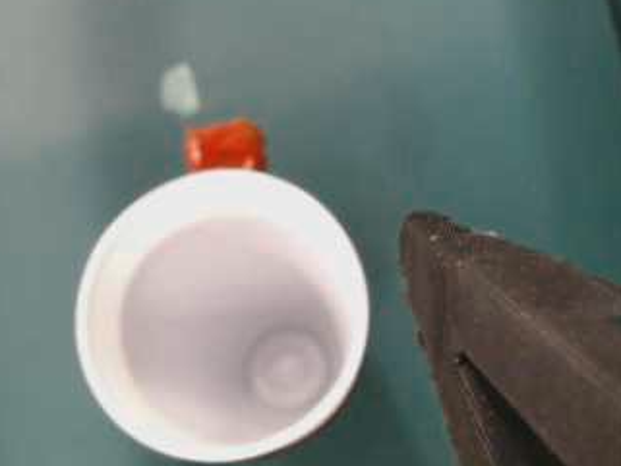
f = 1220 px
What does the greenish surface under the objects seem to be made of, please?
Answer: It is too blurry to be certain, but it looks like a smooth, painted or plastic-like surface.
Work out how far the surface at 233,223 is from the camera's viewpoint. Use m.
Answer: 0.347 m
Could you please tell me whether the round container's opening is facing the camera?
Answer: Yes, it is.
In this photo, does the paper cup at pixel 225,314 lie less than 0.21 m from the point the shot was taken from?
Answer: nope
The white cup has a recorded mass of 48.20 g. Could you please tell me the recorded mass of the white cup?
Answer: 48.20 g
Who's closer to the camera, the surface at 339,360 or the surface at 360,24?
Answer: the surface at 339,360
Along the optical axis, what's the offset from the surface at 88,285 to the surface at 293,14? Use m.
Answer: 0.099 m
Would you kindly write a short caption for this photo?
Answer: Looking down into a white cup
